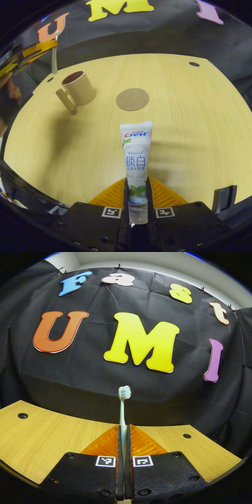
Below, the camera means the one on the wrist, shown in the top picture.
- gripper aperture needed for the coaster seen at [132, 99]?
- 8.9 centimeters
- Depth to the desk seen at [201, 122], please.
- 23.5 centimeters
